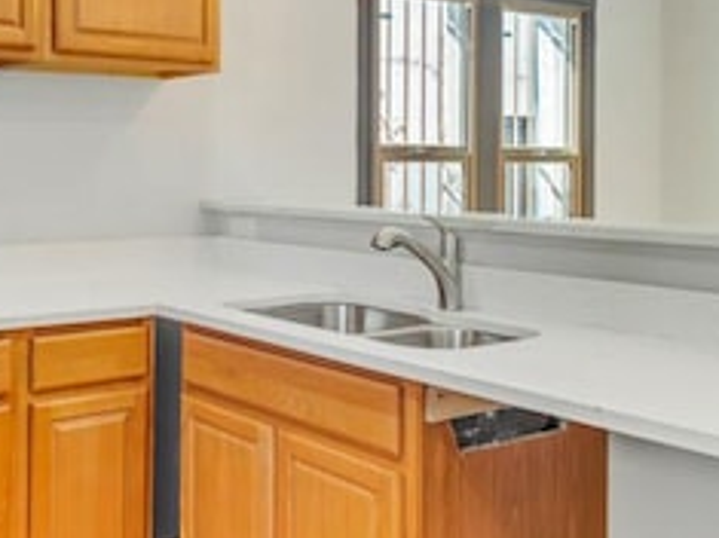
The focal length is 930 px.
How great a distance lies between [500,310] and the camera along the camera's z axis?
8.04 feet

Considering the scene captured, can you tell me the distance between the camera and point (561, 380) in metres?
1.75

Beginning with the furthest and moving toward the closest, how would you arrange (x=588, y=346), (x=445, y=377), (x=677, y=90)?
(x=677, y=90) > (x=588, y=346) > (x=445, y=377)

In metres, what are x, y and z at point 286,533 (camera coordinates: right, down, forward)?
(-0.17, 0.57, 2.12)

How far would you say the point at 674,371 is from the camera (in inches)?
73.8

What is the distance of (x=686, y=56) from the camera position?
5.39 m

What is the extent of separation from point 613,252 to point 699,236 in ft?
0.72

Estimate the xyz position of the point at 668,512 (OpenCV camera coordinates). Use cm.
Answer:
(60, 48, 214)

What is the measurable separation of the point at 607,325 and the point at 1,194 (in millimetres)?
1708

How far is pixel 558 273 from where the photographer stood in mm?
2363

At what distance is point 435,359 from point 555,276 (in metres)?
0.64

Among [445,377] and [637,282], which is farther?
[637,282]

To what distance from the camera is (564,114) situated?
5.04 meters

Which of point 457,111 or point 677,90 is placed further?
point 677,90

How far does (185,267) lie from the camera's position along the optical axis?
315 cm

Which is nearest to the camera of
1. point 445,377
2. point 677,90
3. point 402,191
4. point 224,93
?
point 445,377

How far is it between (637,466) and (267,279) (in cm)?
124

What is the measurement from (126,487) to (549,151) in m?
3.18

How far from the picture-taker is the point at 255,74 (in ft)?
11.2

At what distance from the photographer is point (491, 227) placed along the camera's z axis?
2456 millimetres

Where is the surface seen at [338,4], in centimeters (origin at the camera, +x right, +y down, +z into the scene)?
(-9, -104, 367)

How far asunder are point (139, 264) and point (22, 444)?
969 mm

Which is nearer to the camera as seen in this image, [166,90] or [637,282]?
[637,282]
